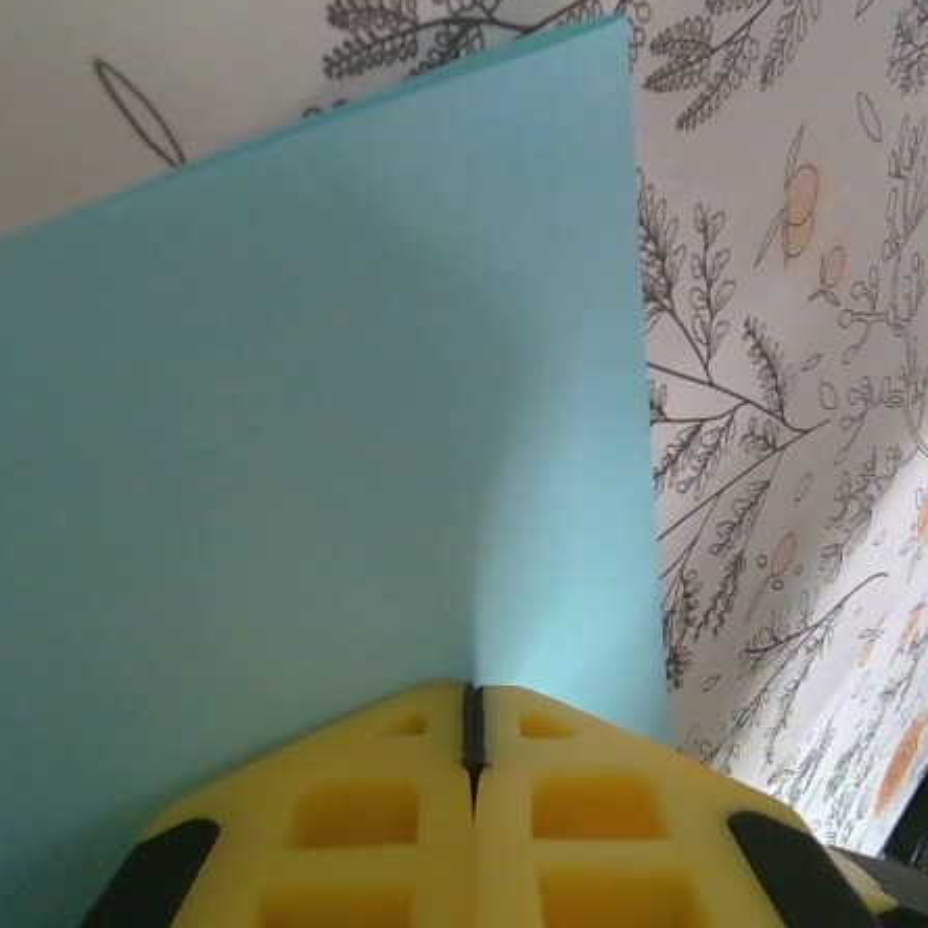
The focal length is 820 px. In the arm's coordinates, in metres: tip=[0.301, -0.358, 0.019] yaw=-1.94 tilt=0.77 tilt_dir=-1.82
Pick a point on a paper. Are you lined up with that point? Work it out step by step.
Paper: at (256, 446)
Where the gripper would land if it went straight down: (462, 719)
Offset right in the picture ~ -0.023 m
Offset up in the picture ~ 0.041 m
Picture right, in the arm's axes = (cos(yaw), sin(yaw)) = (cos(-1.94), sin(-1.94)) = (-0.361, -0.933)
Picture up, in the arm's axes = (-sin(yaw), cos(yaw)) = (0.933, -0.361)
Move = offset right * picture right + offset up * picture up = -0.023 * (-0.361, -0.933) + 0.041 * (0.933, -0.361) = (0.047, 0.007) m
New position = tip + move = (0.301, -0.358) + (0.047, 0.007) = (0.348, -0.351) m
Length of the move = sqrt(0.047**2 + 0.007**2) = 0.048 m
Lined up (within 0.02 m)? 0.048 >= 0.02, so no
